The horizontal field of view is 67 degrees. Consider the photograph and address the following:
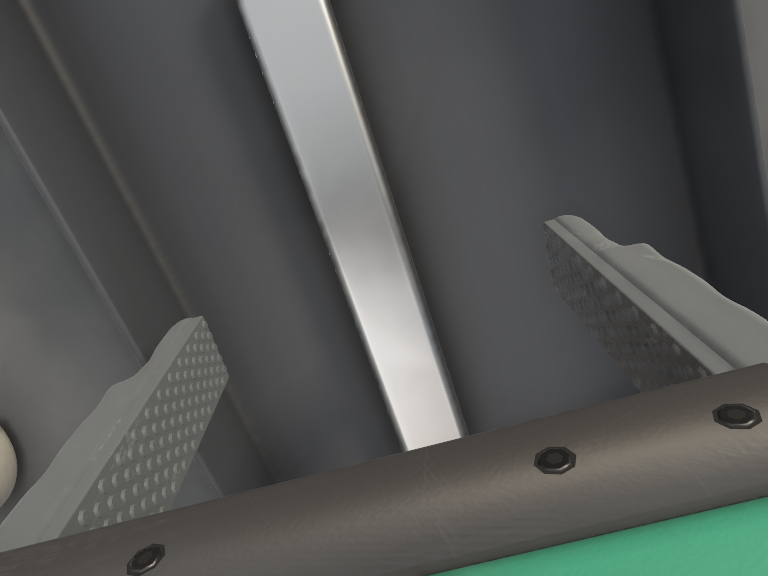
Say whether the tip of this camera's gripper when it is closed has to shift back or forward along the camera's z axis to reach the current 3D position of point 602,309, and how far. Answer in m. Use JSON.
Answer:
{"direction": "back", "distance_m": 0.046}

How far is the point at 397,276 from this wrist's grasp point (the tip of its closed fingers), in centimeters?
3.9

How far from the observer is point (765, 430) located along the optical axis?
0.202 feet

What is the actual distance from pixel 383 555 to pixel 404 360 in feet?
0.574

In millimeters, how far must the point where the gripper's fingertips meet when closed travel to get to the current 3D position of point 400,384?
64

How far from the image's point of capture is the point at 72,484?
11.0 centimetres

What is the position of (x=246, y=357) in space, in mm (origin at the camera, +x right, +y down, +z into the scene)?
(-61, 31, 254)

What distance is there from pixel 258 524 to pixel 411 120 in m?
0.181

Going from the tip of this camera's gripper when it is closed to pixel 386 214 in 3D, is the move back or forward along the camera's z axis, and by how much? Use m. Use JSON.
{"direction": "forward", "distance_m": 0.029}

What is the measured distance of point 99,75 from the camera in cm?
21.4

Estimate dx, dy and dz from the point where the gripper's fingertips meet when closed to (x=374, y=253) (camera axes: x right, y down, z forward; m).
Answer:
(-0.002, -0.018, 0.034)

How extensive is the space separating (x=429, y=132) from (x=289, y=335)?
104 millimetres

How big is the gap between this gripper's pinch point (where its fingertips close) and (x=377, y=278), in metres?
0.038

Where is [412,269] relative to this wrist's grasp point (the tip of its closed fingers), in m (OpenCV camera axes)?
(0.013, -0.012, 0.038)

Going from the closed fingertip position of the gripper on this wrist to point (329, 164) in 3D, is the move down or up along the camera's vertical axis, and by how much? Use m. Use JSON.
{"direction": "up", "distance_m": 0.049}

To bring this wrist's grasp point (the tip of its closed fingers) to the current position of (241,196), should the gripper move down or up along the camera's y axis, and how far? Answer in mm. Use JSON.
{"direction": "up", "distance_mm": 41}

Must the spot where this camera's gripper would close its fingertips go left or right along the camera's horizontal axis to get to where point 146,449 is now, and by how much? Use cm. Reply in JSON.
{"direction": "left", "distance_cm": 5.3}

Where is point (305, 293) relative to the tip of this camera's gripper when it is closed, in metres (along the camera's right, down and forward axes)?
(-0.032, -0.002, 0.059)

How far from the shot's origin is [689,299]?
0.111m

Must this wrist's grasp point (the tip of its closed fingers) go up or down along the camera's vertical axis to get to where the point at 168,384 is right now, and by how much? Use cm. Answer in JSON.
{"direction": "down", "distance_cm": 2.1}
